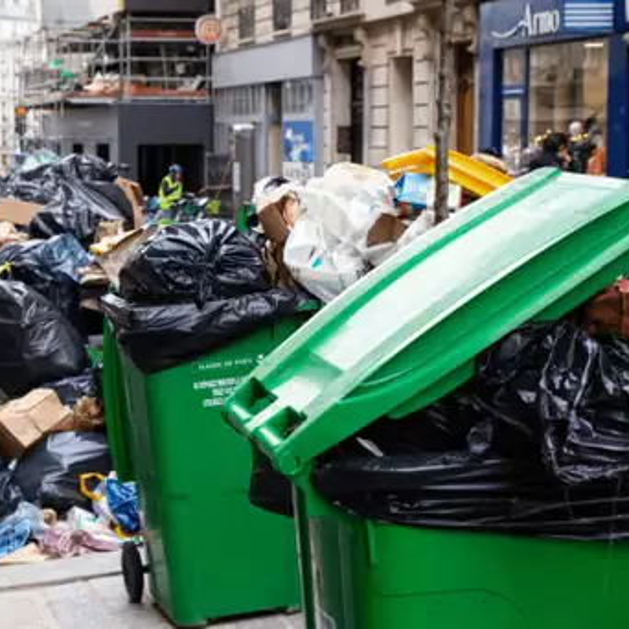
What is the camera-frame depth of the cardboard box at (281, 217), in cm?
516.8
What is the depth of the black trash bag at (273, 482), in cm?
351.0
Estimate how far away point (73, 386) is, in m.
7.293
